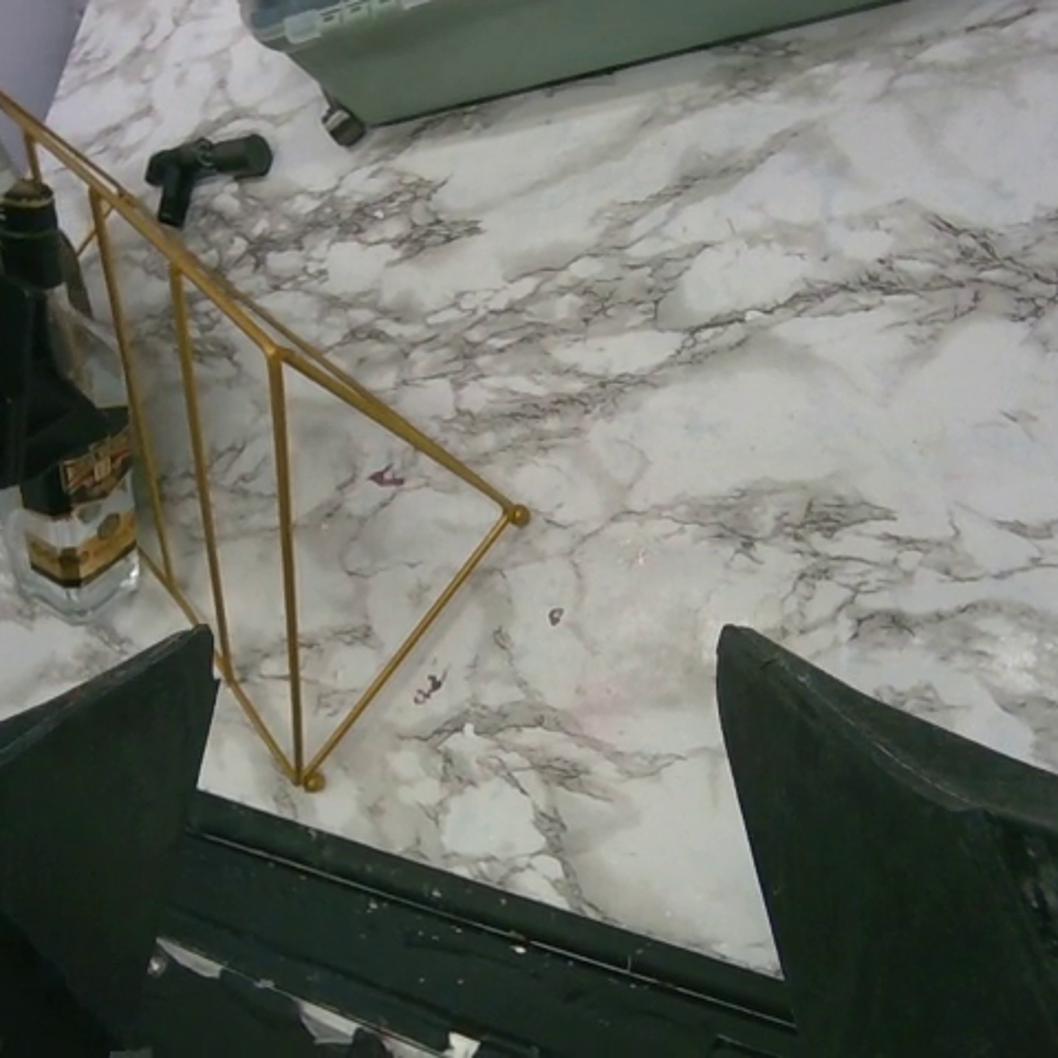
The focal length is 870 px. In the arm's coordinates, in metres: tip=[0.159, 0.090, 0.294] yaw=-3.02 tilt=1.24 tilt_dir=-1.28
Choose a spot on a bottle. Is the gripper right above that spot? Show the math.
Bottle: pixel (71, 519)
Going straight down, the gripper lands at: (775, 758)
Gap right in the image ≈ -0.375 m
Gap up in the image ≈ 0.150 m
Image right, in the arm's axes = (cos(yaw), sin(yaw)) = (cos(-3.02), sin(-3.02)) = (-0.993, -0.121)
Image up, in the arm's axes = (-sin(yaw), cos(yaw)) = (0.121, -0.993)
Move = gap right · image right + gap up · image up = -0.375 · (-0.993, -0.121) + 0.150 · (0.121, -0.993) = (0.391, -0.104) m
Target = tip + move = (0.159, 0.090) + (0.391, -0.104) = (0.550, -0.014) m
Length of the move = √(0.391² + (-0.104)²) = 0.405 m
Lined up (within 0.02 m)? 0.405 ≥ 0.02, so no
